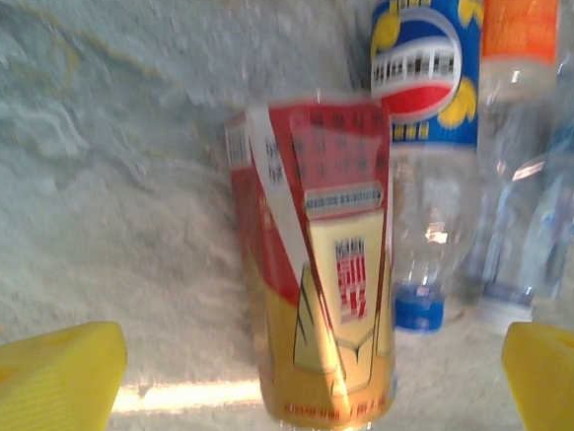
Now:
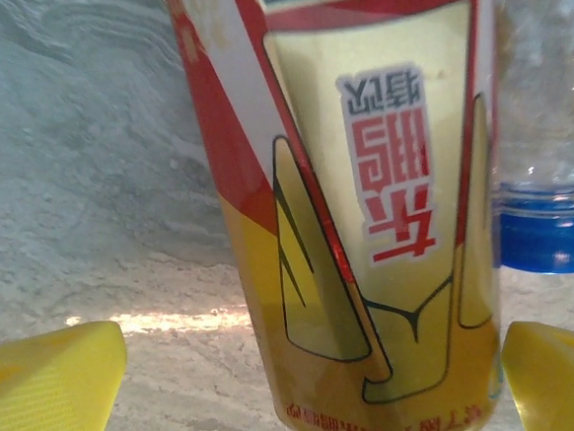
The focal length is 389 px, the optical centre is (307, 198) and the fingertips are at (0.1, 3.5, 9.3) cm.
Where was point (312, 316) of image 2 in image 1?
[309, 352]
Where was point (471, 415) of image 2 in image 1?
[380, 404]
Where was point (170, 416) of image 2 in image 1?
out of view
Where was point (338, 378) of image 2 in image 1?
[319, 386]
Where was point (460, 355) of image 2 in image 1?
[376, 371]
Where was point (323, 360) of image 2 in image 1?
[312, 376]
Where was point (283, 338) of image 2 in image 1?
[290, 364]
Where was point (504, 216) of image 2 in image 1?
[397, 300]
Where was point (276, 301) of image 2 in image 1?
[290, 345]
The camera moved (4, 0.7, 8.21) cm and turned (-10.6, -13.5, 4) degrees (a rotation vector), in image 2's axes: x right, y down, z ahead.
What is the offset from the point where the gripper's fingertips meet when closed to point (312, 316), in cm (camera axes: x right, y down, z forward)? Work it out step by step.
Match in image 1: (309, 352)
Lens distortion: small
With the camera's turn undone = (309, 352) rotated by (10.6, 13.5, -4) degrees = (408, 273)
Shift in x = 408 - 312 = 96 px
Pixels from centre = 408 - 307 = 101 px
Depth = (focal length × move right - pixels from centre × move ahead) / shift = (389 × 4 - 101 × 8.21) / 96 = (1556 - 829.21) / 96 = 726.79 / 96 = 7.6 cm
Right of the camera = (x - centre x) × depth / focal length = (312 - 307) × 7.6 / 389 = 0.1 cm
Down from the camera = (y - centre y) × depth / focal length = (316 - 198) × 7.6 / 389 = 2.3 cm
Offset = (right, down, depth) - fingertips = (0.1, 2.3, 7.6) - (0.1, 3.5, 9.3) = (0.0, -1.2, -1.7) cm
Is that point where the fingertips would close? maybe
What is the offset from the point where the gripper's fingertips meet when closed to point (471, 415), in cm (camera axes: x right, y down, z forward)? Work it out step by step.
Match in image 1: (380, 404)
Lens distortion: small
With the camera's turn undone = (380, 404) rotated by (10.6, 13.5, -4) degrees = (484, 322)
Shift in y = 322 - 415 = -93 px
Pixels from centre = 322 - 198 = 124 px
Depth = (focal length × move down - pixels from centre × move ahead) / shift = (389 × 0.7 - 124 × 8.21) / (-93) = (272.3 - 1018.04) / (-93) = -745.74 / (-93) = 8.0 cm
Right of the camera ≈ 3.5 cm
Down from the camera ≈ 4.6 cm
Offset = (right, down, depth) - fingertips = (3.5, 4.6, 8.0) - (0.1, 3.5, 9.3) = (3.4, 1.1, -1.3) cm
Is that point where the fingertips would close? maybe
